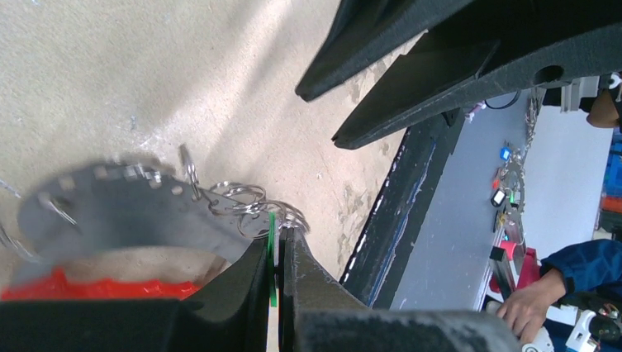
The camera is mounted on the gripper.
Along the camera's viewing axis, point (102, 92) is 15.7cm out.
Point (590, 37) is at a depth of 11.5cm.
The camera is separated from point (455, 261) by 59.8cm.
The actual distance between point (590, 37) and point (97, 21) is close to 18.8cm.
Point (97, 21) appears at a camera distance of 15.1cm.
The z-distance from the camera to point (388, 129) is 14.3cm.
